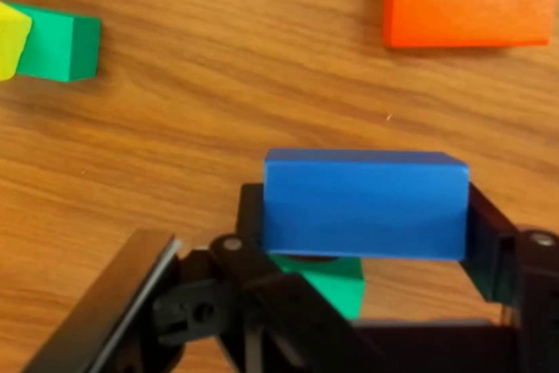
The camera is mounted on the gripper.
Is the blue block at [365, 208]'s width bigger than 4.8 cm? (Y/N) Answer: N
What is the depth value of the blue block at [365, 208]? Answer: 152 mm
